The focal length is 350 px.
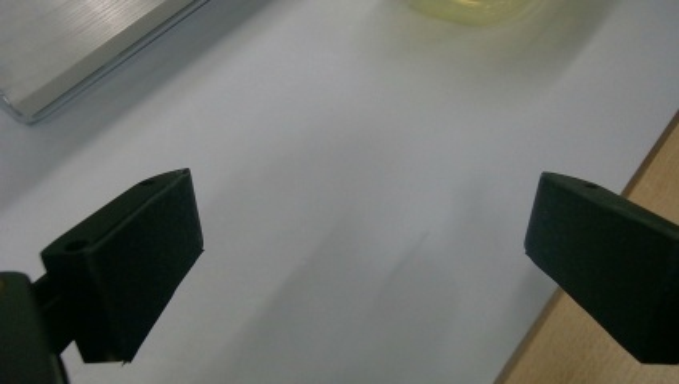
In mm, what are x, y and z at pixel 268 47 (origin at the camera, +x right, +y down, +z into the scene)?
(-41, -83, 199)

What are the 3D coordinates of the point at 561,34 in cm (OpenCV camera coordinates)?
(11.1, -7.9, 17.3)

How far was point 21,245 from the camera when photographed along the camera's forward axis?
0.521 ft

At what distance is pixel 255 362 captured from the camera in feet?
0.397

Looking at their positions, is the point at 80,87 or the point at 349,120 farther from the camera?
the point at 80,87

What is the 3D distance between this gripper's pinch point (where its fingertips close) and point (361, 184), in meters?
0.038

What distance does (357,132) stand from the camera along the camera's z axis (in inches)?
6.38

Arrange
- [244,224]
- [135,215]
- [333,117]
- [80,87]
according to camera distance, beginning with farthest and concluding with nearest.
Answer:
[80,87] → [333,117] → [244,224] → [135,215]

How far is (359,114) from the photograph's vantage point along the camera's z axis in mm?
167

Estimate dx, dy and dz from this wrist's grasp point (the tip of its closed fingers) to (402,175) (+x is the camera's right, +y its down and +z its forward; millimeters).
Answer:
(17, -9, 37)

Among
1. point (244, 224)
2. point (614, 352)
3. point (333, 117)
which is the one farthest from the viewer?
point (333, 117)

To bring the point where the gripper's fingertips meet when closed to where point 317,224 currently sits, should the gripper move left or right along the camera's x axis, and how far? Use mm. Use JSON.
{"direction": "left", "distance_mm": 19}

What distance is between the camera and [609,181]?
134mm

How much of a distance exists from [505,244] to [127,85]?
21.4 centimetres

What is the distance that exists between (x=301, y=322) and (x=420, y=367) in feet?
0.141

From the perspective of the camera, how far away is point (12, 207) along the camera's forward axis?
170 millimetres

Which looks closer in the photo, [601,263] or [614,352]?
[601,263]

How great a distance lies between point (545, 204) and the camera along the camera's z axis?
86mm

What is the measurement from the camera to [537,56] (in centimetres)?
16.8

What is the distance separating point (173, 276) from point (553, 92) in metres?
0.170

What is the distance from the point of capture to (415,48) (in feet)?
0.597

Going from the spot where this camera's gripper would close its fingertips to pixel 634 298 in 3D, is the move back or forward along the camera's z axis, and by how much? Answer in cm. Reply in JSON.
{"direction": "back", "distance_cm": 4.7}

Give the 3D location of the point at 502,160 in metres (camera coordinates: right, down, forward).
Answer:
(0.068, -0.013, 0.145)

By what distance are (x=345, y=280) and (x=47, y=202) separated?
0.153m

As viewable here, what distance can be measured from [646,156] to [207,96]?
0.668 ft

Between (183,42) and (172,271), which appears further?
(183,42)

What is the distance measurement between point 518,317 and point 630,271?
59 mm
